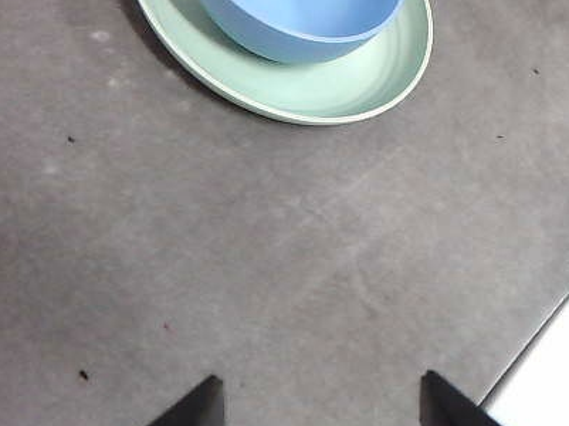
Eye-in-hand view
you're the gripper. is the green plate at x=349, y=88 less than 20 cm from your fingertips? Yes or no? no
